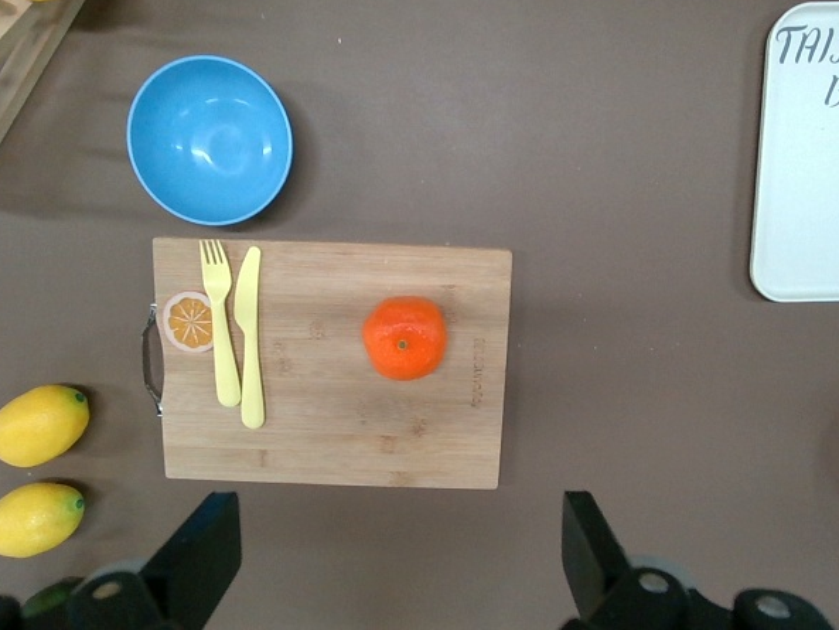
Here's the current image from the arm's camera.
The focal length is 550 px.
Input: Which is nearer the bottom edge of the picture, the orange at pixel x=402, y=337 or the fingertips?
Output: the fingertips
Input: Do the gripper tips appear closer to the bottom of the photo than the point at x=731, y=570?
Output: no
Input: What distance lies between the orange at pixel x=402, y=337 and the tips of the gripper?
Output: roughly 292 millimetres
